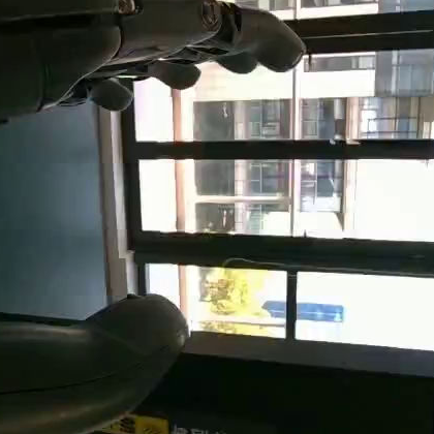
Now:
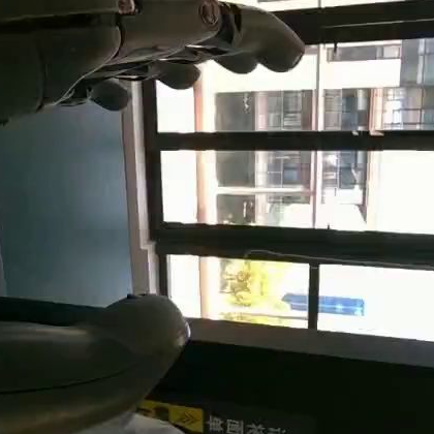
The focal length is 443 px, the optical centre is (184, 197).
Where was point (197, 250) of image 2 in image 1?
[177, 259]
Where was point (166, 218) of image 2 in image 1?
[145, 227]
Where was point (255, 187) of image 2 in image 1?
[235, 196]
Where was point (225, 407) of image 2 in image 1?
[190, 418]
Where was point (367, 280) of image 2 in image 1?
[345, 287]
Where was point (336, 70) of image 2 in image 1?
[312, 80]
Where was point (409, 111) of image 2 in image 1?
[384, 120]
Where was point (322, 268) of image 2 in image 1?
[300, 275]
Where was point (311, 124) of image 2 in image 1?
[289, 133]
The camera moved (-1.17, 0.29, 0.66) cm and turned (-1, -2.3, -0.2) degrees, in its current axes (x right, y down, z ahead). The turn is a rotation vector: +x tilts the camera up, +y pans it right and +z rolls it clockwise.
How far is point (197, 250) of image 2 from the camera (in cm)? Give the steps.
In image 1: (177, 259)
Lens distortion: small
Corrected for the turn = (177, 259) rotated by (1, 2.3, 0.2) degrees = (195, 251)
Disparity in x = 195 - 197 = -2 px, too small to triangulate
Depth: about 219.1 cm
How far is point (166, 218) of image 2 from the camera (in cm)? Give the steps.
In image 1: (145, 227)
Lens distortion: small
Corrected for the turn = (145, 227) rotated by (1, 2.3, 0.2) degrees = (163, 219)
Disparity in x = 163 - 166 = -3 px, too small to triangulate
Depth: about 221.5 cm
